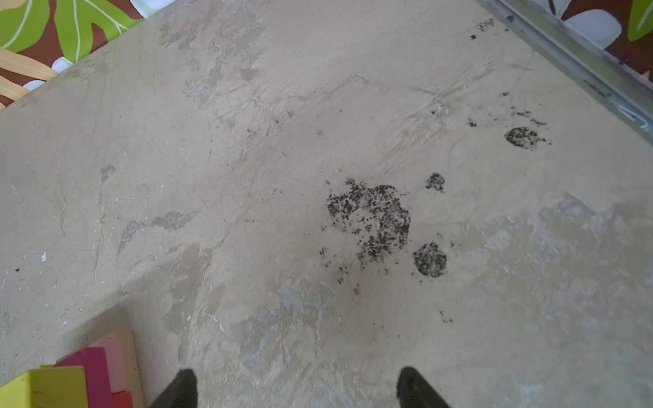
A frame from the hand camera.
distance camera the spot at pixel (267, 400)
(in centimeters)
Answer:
Around 16.2 cm.
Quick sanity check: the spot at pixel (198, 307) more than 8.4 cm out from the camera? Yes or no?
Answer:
Yes
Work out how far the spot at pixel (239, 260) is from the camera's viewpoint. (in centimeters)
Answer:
I'd estimate 19.7 cm.
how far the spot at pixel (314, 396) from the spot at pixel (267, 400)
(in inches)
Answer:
~1.1 in
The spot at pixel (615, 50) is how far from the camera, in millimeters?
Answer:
Roughly 268 mm.
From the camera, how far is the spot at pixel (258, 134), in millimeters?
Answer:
238 mm from the camera.
